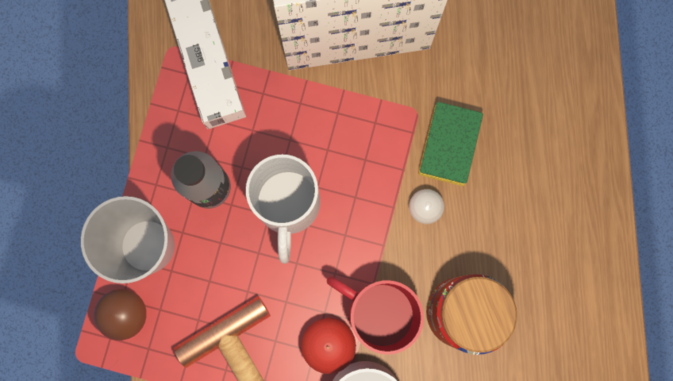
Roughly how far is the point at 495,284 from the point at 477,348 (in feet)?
0.215

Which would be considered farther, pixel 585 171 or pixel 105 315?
pixel 585 171

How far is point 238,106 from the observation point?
933 millimetres

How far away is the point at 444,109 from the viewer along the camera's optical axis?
94.5 centimetres

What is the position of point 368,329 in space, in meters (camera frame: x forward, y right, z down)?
(0.933, 0.036, 0.157)

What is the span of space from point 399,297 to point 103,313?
327 millimetres

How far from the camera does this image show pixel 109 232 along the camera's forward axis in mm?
907

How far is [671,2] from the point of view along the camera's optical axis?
1.899 m

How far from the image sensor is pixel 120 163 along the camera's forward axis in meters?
1.856

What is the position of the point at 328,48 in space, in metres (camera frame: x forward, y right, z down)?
(0.917, -0.009, -0.158)

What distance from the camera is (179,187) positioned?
857 millimetres

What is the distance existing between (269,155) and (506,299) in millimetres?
326

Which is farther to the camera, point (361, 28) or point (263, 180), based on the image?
point (263, 180)

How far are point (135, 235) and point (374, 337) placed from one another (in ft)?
0.979

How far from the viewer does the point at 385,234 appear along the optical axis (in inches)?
37.45

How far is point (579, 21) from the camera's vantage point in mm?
984

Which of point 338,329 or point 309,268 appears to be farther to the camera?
point 309,268
